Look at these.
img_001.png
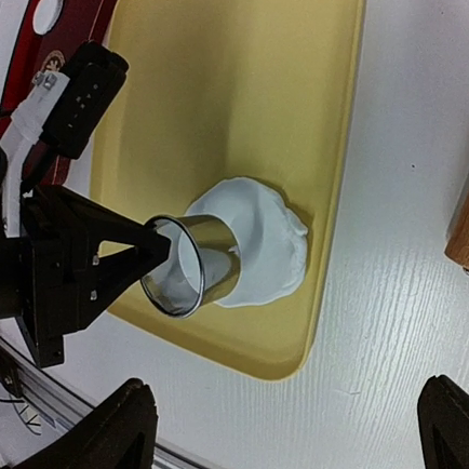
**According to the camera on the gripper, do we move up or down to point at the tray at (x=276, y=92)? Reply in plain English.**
In my own camera frame, to point at the tray at (x=276, y=92) I have to go up.

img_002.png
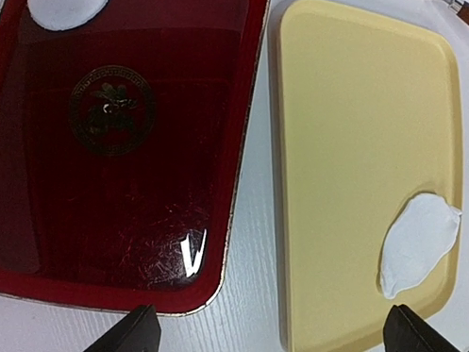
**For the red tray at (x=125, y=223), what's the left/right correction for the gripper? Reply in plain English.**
The left/right displacement of the red tray at (x=125, y=223) relative to the tool tip is 9 centimeters left.

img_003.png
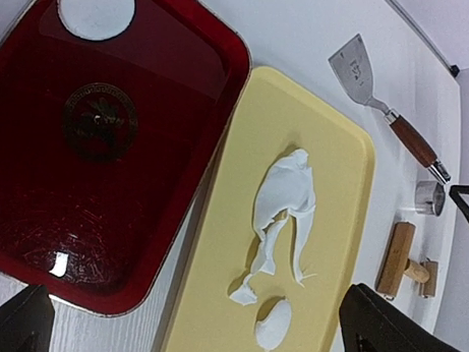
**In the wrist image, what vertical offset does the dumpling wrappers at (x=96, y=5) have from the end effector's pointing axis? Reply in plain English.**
According to the wrist camera, the dumpling wrappers at (x=96, y=5) sits relative to the claw's center line at 7 centimeters up.

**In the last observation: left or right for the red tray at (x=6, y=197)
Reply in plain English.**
Relative to the end effector, the red tray at (x=6, y=197) falls on the left.

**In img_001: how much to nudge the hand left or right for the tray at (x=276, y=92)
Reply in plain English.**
Relative to the jaws, the side-to-side position of the tray at (x=276, y=92) is 1 centimeter left.

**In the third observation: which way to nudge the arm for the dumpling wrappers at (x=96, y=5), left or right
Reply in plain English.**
Relative to my fingers, the dumpling wrappers at (x=96, y=5) is on my left.

